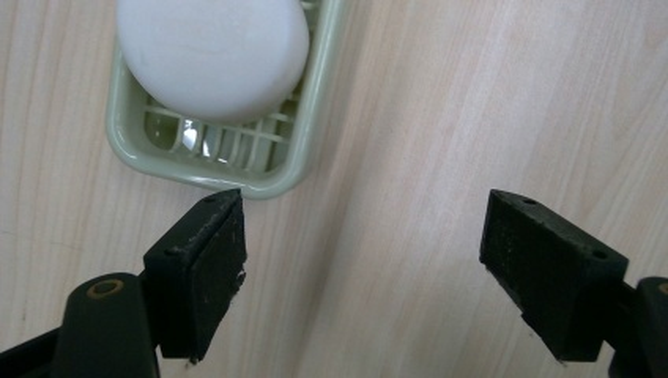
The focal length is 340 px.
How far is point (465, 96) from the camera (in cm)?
16.6
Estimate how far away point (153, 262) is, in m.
0.065
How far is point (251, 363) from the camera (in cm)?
18.9
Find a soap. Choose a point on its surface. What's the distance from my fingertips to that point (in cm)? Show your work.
Where the fingertips would meet: at (365, 208), depth: about 11.2 cm
Soap: at (215, 51), depth: about 11.5 cm
Ahead = object depth - fingertip depth = 11.5 - 11.2 = 0.3 cm
Right of the fingertips: about -5.0 cm
Down from the fingertips: about -5.3 cm
Distance = sqrt(ahead^2 + right^2 + down^2) = sqrt(0.3^2 + (-5.0)^2 + (-5.3)^2) = 7.3 cm
